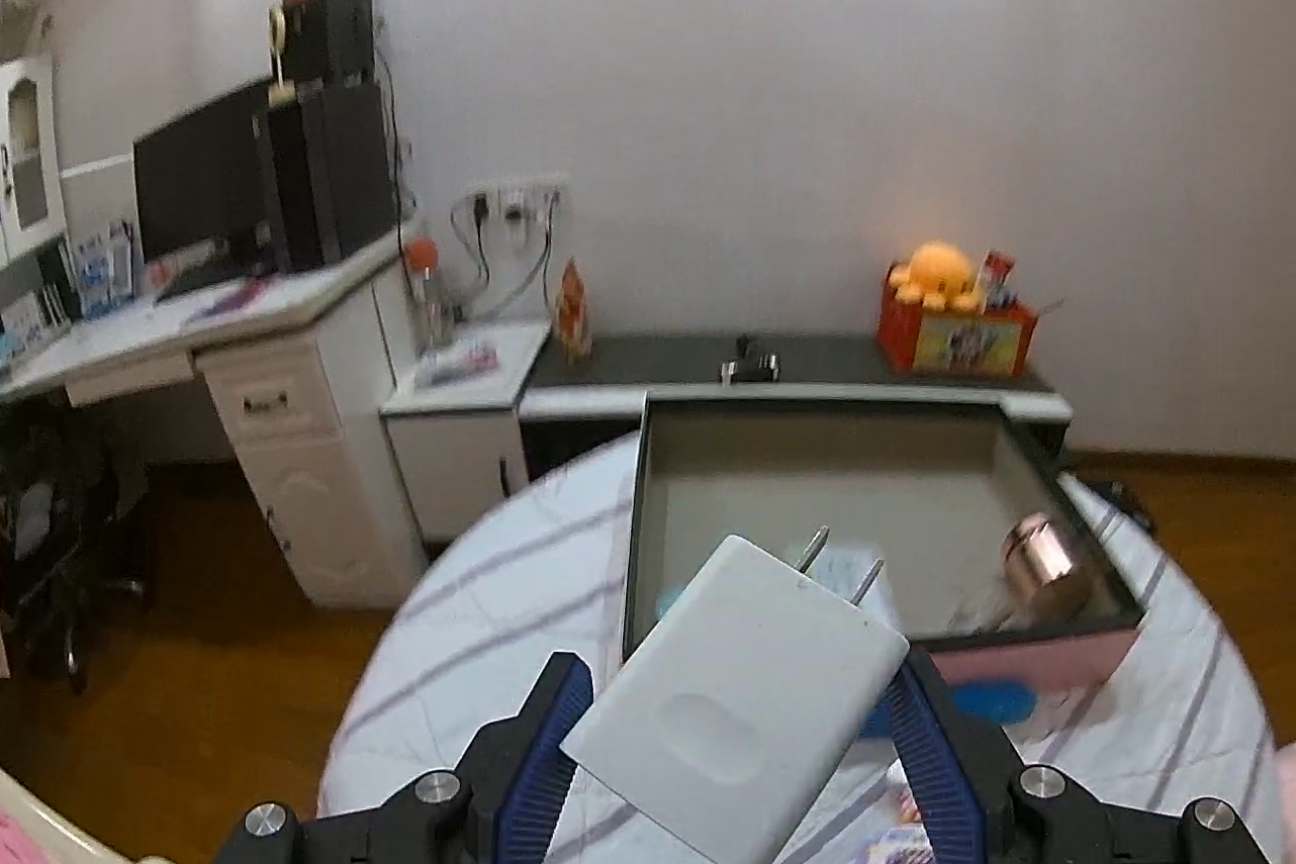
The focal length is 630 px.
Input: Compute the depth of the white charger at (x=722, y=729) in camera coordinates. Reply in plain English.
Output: Roughly 9.3 cm from the viewpoint.
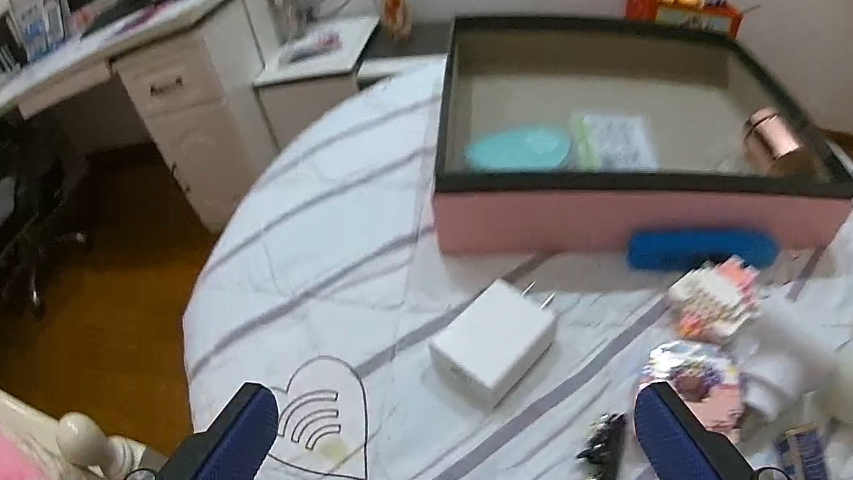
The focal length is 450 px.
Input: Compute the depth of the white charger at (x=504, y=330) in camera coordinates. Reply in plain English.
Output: Roughly 19.9 cm from the viewpoint.
